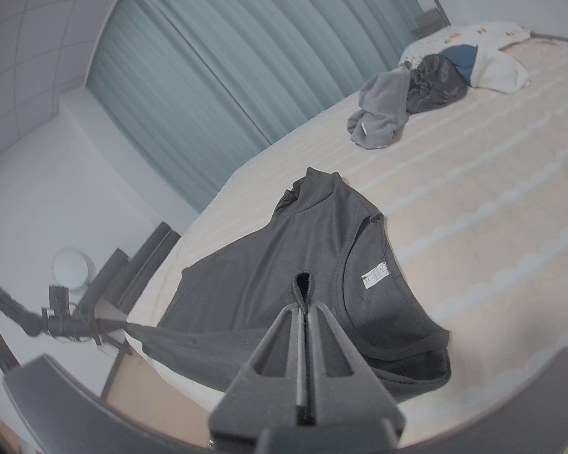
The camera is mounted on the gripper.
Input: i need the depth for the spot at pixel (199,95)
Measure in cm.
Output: Its depth is about 146.1 centimetres.
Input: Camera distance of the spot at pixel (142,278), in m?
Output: Approximately 1.841 metres.
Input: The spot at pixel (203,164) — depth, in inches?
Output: About 81.2 inches from the camera.
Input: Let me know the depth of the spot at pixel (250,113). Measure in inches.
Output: The spot at pixel (250,113) sits about 59.7 inches away.
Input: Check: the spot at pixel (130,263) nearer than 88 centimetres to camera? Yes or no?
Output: No.
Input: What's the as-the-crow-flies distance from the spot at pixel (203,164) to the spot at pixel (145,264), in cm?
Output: approx 135.9 centimetres
